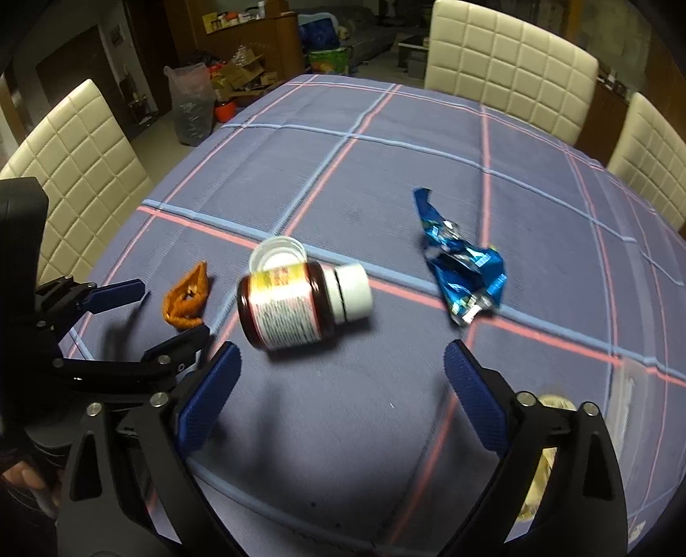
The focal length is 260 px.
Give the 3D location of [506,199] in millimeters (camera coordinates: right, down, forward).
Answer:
(160, -73, 214)

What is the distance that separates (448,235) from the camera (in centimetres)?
15.7

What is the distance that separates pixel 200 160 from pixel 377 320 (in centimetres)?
27.9

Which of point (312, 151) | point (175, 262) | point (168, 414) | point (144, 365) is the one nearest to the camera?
point (168, 414)

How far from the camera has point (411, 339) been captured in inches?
6.12

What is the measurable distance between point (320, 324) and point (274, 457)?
0.086 meters

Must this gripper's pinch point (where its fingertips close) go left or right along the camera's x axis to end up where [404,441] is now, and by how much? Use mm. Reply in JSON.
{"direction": "right", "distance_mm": 33}

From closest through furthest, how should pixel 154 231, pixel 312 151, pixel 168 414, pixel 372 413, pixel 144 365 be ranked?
pixel 168 414 < pixel 144 365 < pixel 372 413 < pixel 154 231 < pixel 312 151

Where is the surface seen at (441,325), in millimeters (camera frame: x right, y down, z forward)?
(63, 32, 159)

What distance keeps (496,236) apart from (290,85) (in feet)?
1.379

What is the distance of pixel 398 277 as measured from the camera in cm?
17.8

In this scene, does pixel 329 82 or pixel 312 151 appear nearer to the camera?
pixel 312 151

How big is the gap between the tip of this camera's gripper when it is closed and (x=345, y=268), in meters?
0.041

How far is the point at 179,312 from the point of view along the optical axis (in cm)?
15.4

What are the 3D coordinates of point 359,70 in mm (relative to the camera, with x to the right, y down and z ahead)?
(193, -2386, 2407)

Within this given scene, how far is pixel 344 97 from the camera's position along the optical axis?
0.332m

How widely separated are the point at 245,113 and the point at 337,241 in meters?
0.297

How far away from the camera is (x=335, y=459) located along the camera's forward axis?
0.397 ft

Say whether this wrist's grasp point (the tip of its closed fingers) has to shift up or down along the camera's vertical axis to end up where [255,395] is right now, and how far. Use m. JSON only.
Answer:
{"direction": "down", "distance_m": 0.036}

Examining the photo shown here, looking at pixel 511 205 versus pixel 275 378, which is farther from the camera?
pixel 511 205

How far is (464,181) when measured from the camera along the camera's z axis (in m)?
0.227

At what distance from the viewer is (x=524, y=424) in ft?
0.176

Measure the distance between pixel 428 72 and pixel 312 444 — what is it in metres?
0.674

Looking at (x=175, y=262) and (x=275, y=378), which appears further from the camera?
(x=175, y=262)

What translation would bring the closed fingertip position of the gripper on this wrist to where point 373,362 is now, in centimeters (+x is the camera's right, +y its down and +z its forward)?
(1.7, 1.5, 2.0)

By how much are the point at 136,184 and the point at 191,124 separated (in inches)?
65.14

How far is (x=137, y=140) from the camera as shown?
6.791 ft
